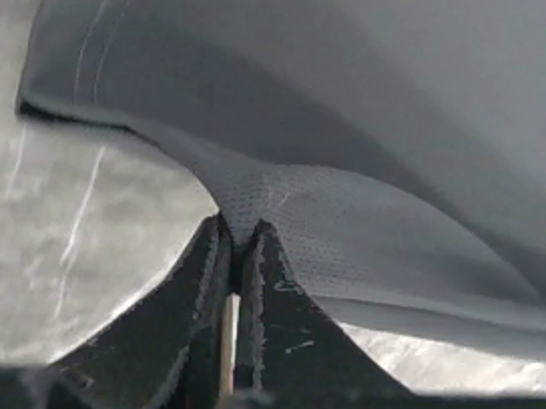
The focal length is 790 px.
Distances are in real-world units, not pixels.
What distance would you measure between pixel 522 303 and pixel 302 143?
15.1 centimetres

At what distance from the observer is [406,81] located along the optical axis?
252mm

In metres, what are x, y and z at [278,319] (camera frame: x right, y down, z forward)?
(0.001, 0.014, 0.097)

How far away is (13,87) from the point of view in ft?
0.682

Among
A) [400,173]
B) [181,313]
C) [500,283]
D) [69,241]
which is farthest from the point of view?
[500,283]

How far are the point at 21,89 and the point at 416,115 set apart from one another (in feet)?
0.420

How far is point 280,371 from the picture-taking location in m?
0.081

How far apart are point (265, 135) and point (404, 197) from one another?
65 millimetres

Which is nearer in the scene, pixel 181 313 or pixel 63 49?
pixel 181 313

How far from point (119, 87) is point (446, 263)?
0.506ft

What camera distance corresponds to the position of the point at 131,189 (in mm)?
243

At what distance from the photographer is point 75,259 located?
0.253 meters

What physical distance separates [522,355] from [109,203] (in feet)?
0.738

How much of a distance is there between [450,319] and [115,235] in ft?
0.503

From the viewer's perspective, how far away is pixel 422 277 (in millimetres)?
306

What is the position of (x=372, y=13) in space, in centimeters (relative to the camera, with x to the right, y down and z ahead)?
(3.0, -5.7, 23.0)

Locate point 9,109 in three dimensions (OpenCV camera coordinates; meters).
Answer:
(-0.072, -0.026, 0.212)

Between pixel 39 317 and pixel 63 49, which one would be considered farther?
pixel 39 317

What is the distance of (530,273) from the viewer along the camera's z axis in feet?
1.130

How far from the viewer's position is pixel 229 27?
219 millimetres

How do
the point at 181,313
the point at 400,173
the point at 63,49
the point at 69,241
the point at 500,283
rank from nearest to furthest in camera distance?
the point at 181,313 < the point at 63,49 < the point at 69,241 < the point at 400,173 < the point at 500,283

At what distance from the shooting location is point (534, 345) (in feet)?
1.221
